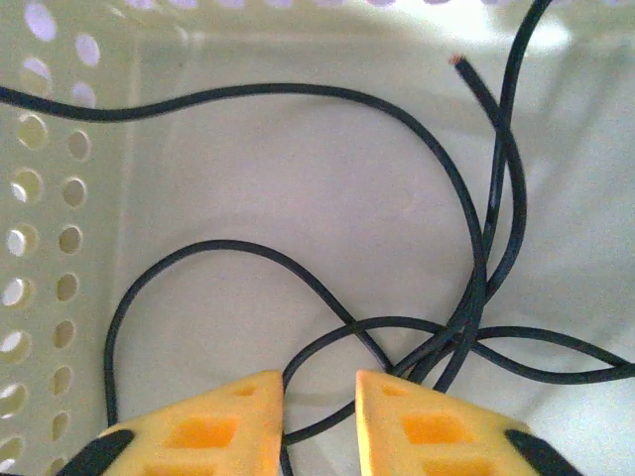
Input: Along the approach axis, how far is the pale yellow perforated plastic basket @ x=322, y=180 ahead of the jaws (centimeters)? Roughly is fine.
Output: approx. 5 cm
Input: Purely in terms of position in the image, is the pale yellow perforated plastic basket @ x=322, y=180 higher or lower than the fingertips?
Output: higher
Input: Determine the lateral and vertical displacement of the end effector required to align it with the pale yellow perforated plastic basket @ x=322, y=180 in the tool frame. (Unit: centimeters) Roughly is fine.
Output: 0 cm to the right and 3 cm up
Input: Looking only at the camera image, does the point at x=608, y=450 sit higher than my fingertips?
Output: no
